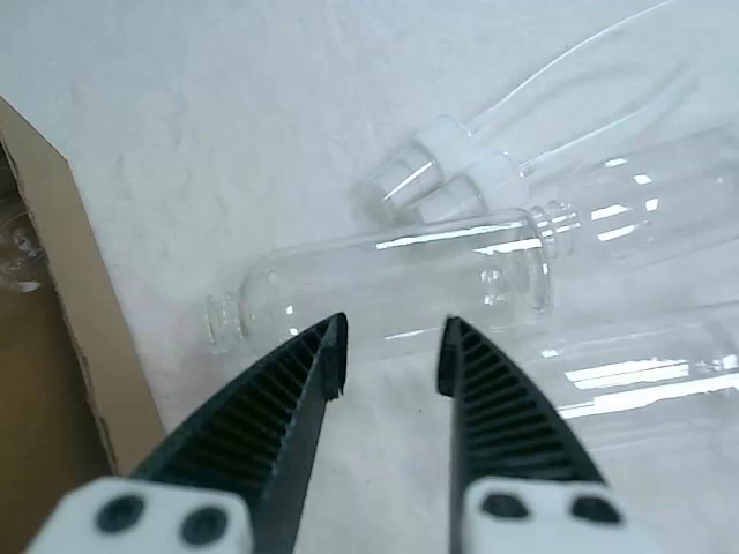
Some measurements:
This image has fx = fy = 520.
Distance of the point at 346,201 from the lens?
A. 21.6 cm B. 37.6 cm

A

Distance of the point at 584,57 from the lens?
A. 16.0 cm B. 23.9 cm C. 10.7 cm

B

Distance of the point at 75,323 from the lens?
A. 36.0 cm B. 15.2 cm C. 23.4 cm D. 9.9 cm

B

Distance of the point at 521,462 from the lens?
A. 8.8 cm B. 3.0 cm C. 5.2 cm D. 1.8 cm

A

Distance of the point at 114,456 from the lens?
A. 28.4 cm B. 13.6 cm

B

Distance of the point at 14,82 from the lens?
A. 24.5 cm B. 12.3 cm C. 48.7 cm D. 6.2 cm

A

